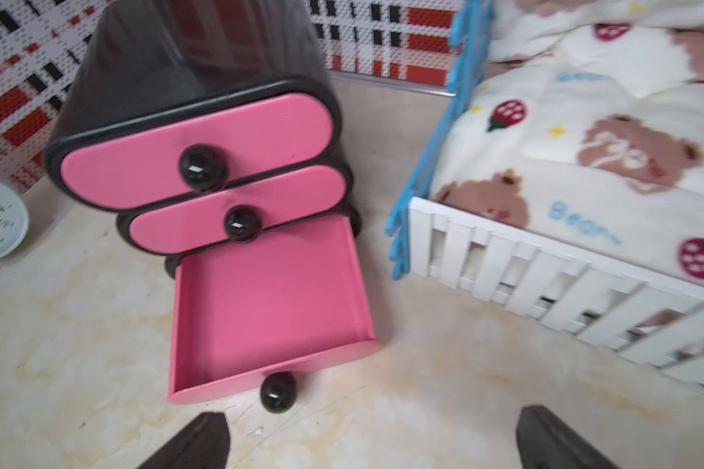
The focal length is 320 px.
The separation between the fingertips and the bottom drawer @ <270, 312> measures 24 cm.
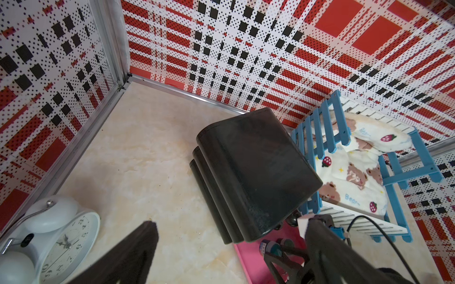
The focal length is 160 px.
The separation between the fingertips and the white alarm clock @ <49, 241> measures 27 cm.
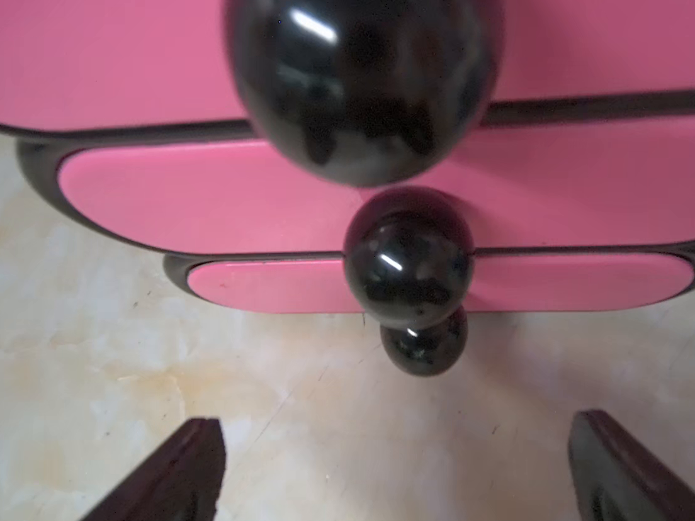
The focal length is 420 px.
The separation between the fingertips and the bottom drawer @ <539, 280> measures 7 cm.
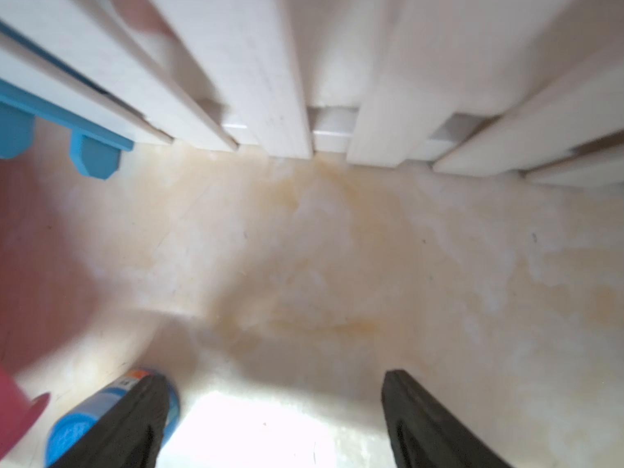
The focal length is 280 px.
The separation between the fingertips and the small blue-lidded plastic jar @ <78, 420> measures 7 cm.
